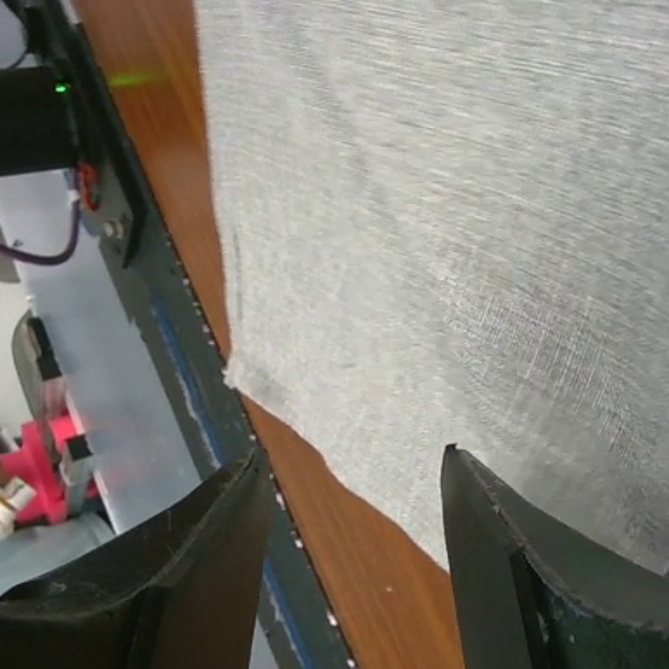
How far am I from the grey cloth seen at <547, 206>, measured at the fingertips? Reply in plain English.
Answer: It's 7.2cm.
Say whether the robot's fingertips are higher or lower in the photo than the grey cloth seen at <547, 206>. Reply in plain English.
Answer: In the photo, the robot's fingertips appear lower than the grey cloth seen at <547, 206>.
